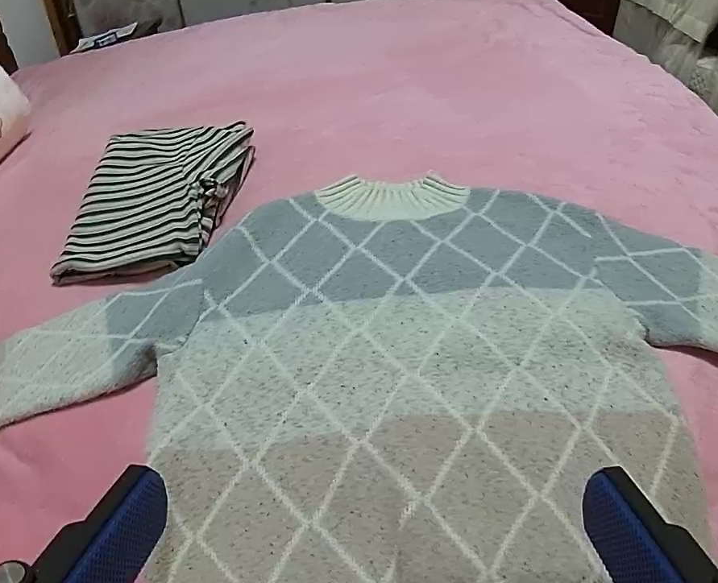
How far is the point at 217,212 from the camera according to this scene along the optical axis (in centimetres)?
60.0

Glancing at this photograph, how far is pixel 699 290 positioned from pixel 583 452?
249 mm

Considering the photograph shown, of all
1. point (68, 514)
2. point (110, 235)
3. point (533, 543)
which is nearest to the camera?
point (533, 543)

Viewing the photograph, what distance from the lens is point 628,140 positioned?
0.653 m

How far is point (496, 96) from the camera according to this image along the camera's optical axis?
30.94 inches

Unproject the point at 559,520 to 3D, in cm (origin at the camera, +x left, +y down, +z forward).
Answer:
(-13.9, 15.7, 29.7)

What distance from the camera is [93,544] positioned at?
0.076 meters

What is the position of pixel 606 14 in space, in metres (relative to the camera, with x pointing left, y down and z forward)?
(-1.552, -1.811, 2.525)

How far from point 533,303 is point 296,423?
0.235m

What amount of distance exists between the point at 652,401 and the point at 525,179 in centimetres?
33.6

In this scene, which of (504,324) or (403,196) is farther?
(403,196)

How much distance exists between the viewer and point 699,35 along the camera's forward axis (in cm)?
117.0

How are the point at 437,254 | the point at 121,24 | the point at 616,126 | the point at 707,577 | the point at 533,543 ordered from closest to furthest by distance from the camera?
the point at 707,577 → the point at 533,543 → the point at 437,254 → the point at 616,126 → the point at 121,24

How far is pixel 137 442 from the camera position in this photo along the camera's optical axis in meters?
0.381

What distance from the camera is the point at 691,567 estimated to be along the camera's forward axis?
0.064 meters

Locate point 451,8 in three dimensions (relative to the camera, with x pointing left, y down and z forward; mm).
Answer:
(-269, -851, 1292)

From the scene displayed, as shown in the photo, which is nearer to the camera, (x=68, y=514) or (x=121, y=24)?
(x=68, y=514)

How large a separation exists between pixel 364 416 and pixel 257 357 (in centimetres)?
11.5

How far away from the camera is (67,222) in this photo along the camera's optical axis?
2.165 feet

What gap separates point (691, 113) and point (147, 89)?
1.176m

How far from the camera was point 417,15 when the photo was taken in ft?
4.128

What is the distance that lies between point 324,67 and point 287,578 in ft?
3.154

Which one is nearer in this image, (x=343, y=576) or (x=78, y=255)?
(x=343, y=576)
